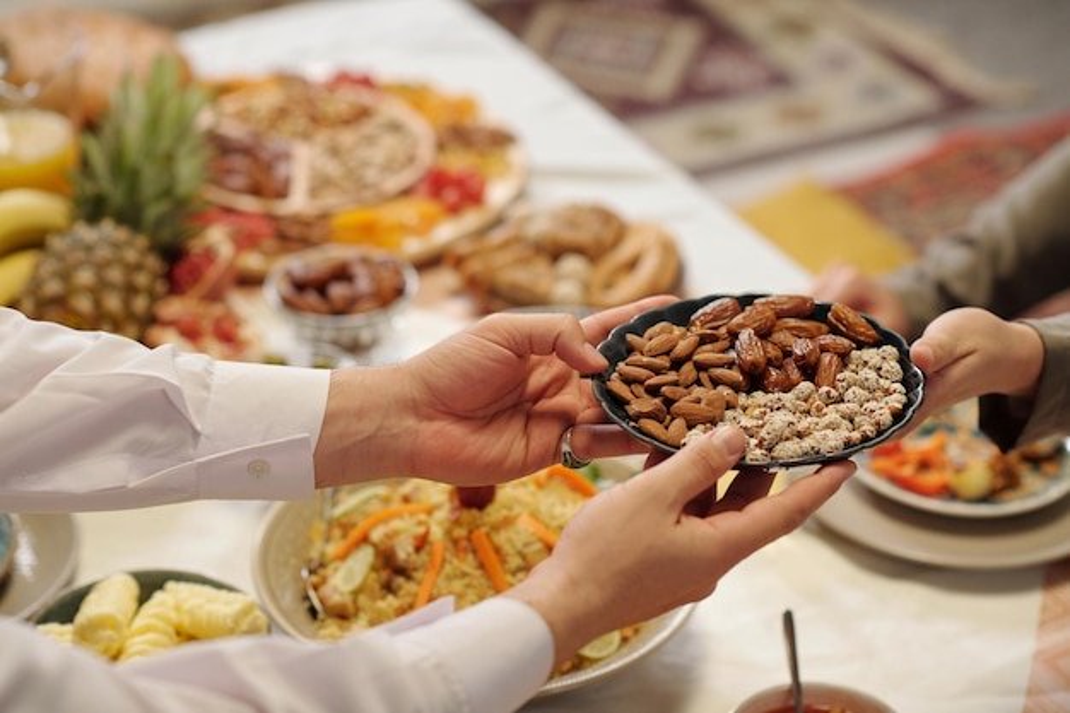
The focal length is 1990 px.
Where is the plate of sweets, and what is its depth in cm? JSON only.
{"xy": [358, 161], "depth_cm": 200.8}
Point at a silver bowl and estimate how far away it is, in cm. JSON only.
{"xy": [342, 322], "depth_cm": 166.1}
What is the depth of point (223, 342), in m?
1.69
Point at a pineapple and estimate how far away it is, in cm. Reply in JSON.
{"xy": [127, 207], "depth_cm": 180.0}
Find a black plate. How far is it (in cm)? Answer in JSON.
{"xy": [744, 300], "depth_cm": 136.3}
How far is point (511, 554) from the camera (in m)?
1.40
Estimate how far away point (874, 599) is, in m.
1.43
